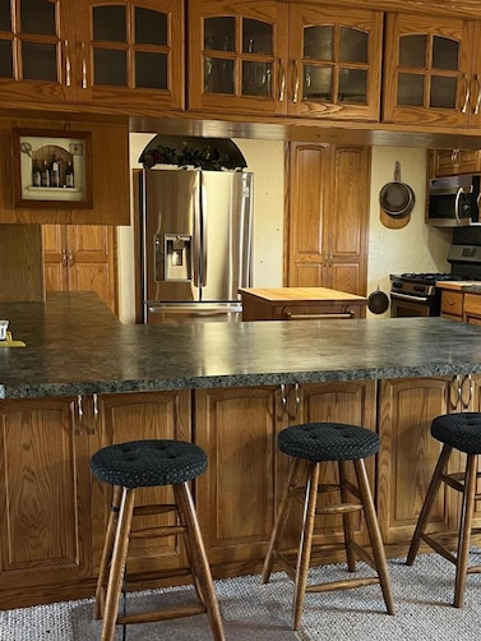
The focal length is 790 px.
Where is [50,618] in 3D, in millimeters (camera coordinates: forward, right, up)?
(2737, -652, -1026)

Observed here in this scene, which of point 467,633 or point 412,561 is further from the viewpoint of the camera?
point 412,561

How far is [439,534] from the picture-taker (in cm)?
318

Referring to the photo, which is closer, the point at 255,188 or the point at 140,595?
the point at 140,595

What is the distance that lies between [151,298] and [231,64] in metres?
3.62

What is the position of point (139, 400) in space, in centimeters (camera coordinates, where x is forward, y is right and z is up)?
(283, -35, -28)

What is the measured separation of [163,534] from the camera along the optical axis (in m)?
2.57

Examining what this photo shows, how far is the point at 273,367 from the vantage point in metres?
2.79

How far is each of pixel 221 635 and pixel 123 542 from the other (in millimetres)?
438

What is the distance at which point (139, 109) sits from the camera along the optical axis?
2.95 metres

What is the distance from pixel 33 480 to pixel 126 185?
3.92 feet

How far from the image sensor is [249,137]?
3.55m

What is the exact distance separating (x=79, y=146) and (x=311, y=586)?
1873 millimetres

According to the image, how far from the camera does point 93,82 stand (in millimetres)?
2898

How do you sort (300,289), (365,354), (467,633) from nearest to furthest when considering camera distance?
(467,633) → (365,354) → (300,289)

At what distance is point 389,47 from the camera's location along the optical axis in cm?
314

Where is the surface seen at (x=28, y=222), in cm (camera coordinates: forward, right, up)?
(306, -79, 36)

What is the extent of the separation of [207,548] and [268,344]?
0.86 metres

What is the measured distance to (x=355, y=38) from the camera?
3.11 metres

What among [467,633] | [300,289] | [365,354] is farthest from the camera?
[300,289]

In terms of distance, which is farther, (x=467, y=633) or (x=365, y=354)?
(x=365, y=354)

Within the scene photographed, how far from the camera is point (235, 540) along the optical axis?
3010 millimetres

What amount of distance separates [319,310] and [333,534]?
2406 millimetres
